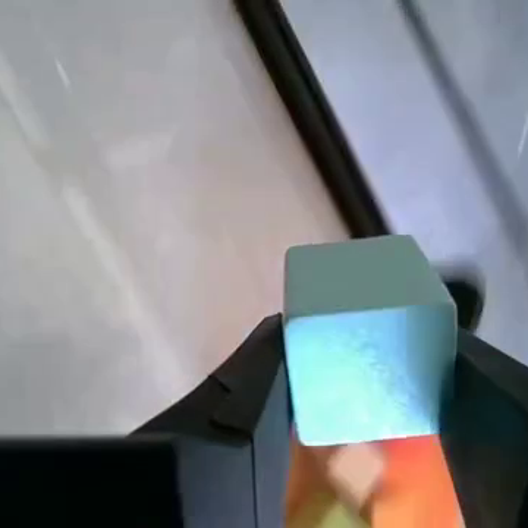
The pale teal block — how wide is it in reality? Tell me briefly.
30 millimetres or so.
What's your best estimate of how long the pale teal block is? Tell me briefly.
About 45 millimetres, I think.
